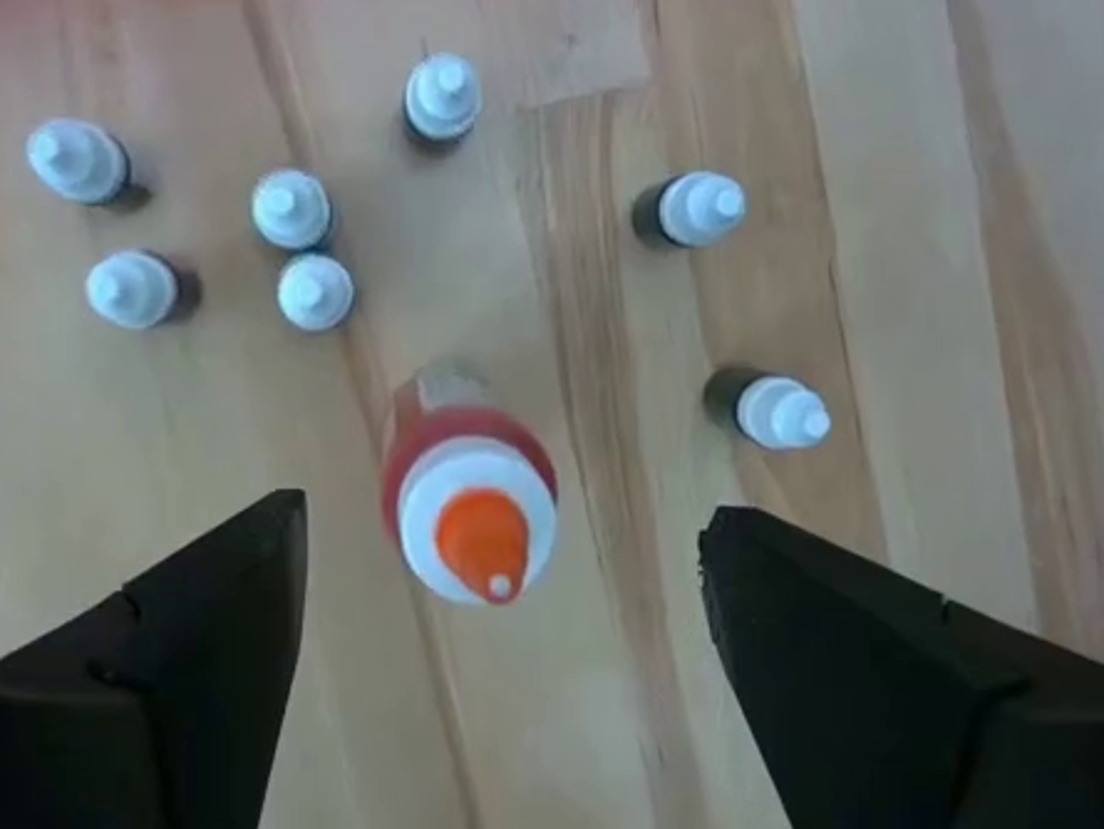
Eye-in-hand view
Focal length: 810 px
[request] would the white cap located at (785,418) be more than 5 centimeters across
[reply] No.
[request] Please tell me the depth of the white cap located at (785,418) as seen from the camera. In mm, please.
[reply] 194
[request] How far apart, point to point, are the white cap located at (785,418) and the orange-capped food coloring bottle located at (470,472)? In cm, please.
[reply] 9.9
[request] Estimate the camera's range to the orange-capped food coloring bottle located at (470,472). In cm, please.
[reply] 13.3
